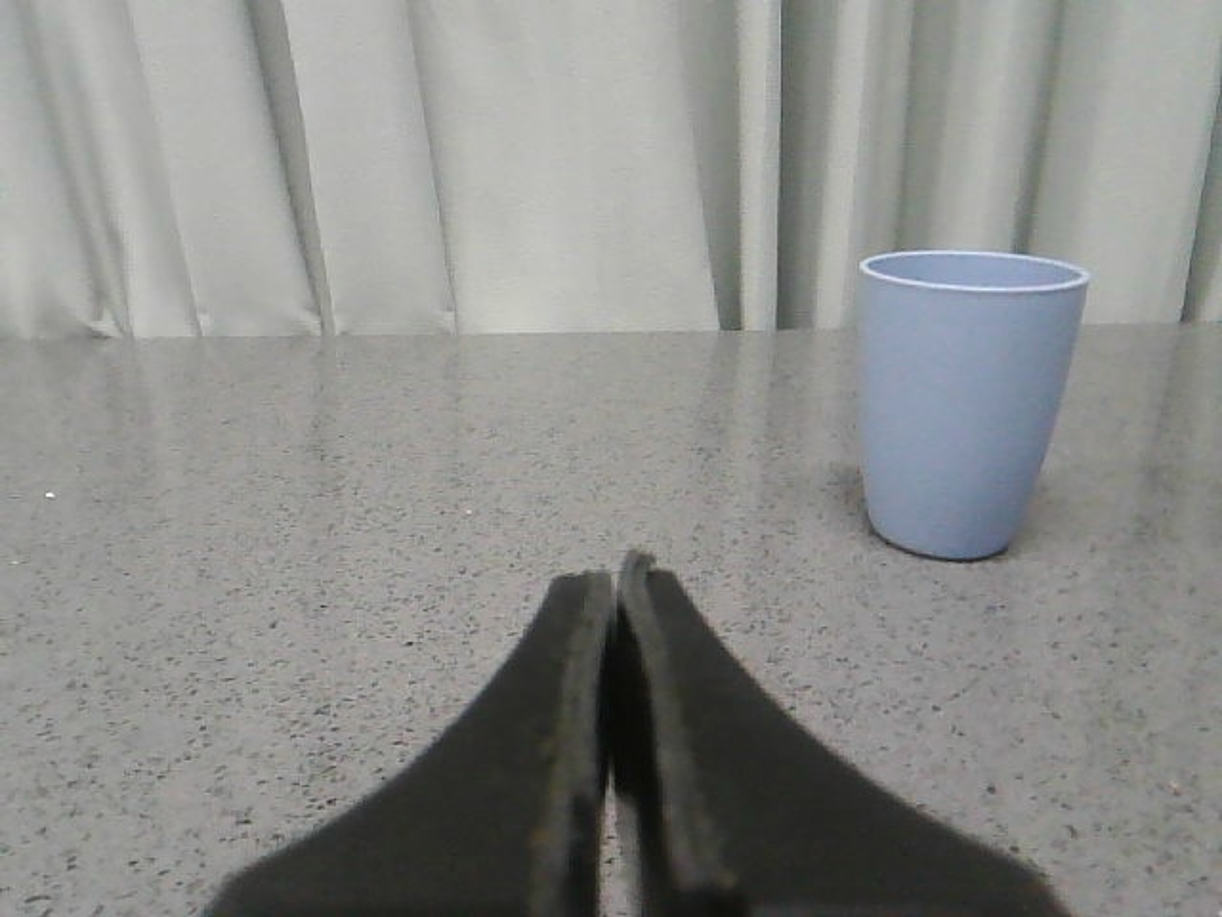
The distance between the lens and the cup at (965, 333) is 31.3 centimeters.
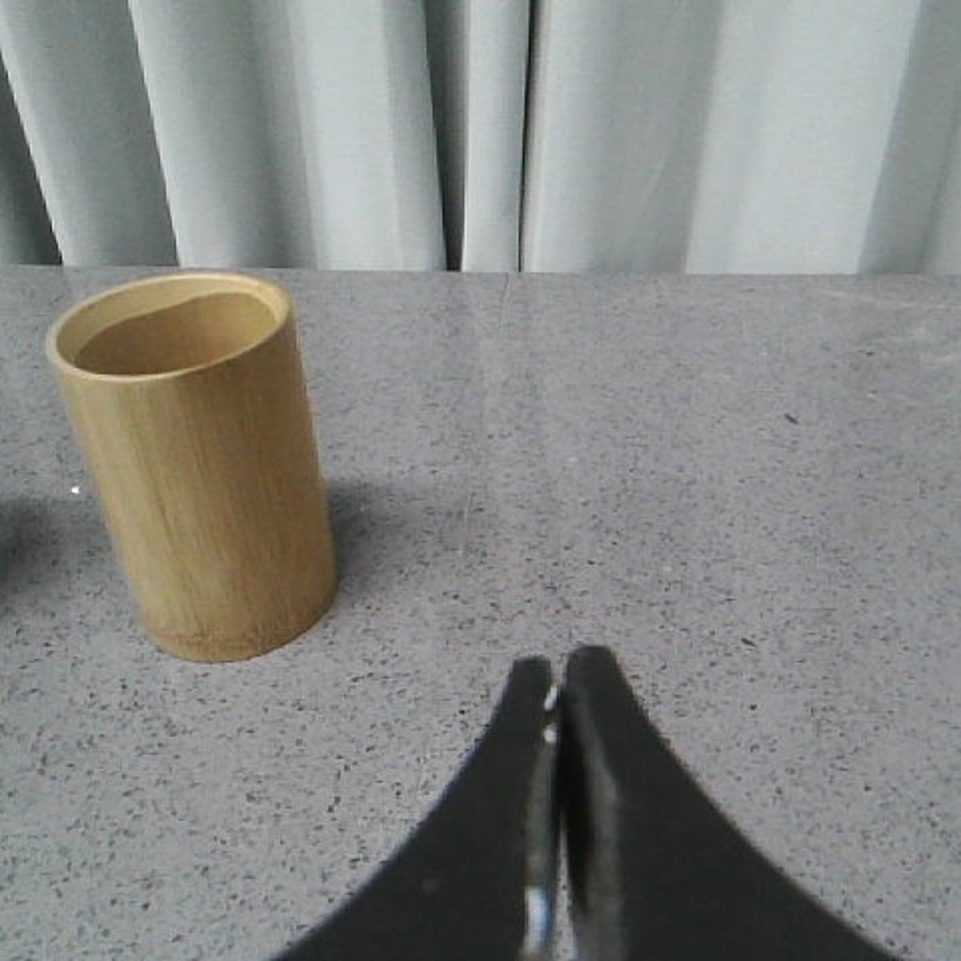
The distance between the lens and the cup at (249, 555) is 35.8 centimeters.
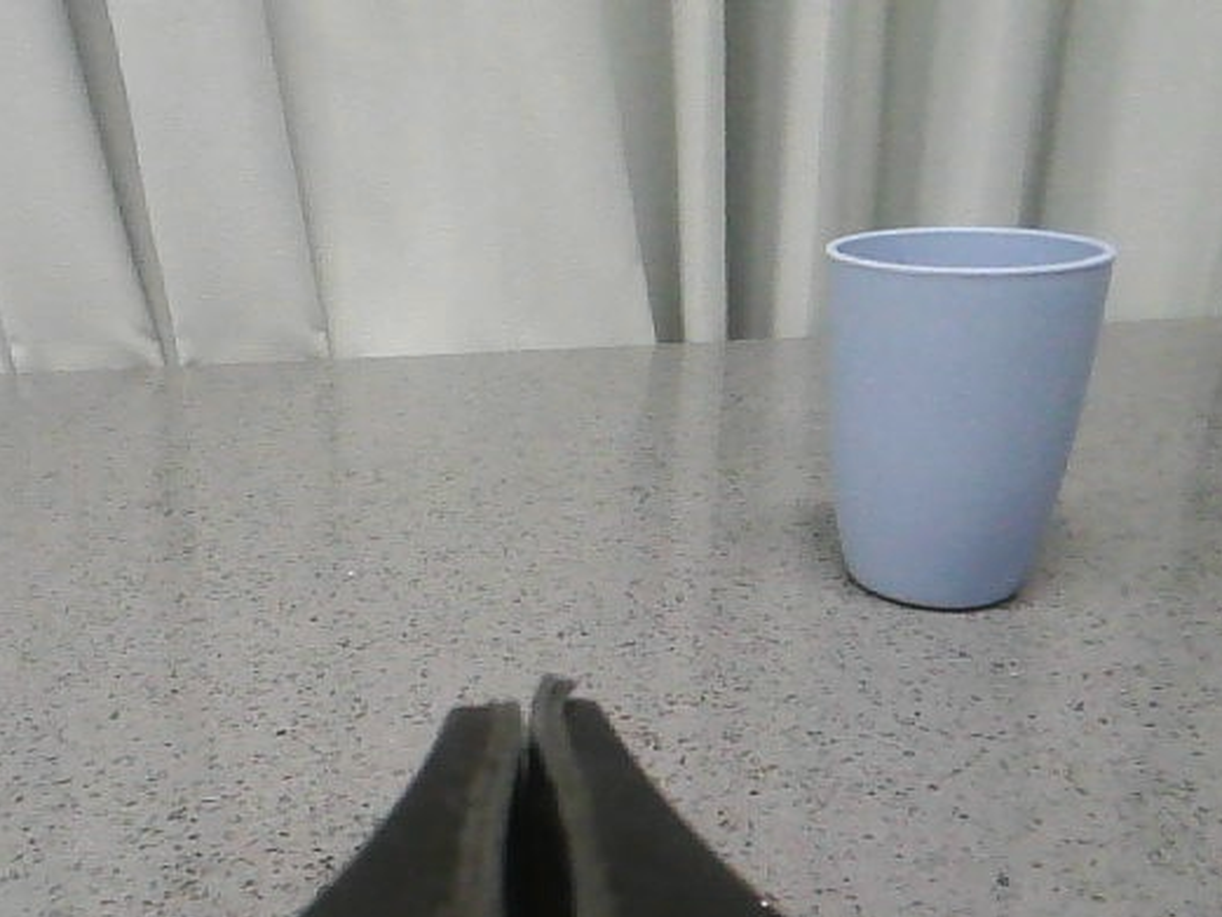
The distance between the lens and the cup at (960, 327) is 30.6 centimeters.
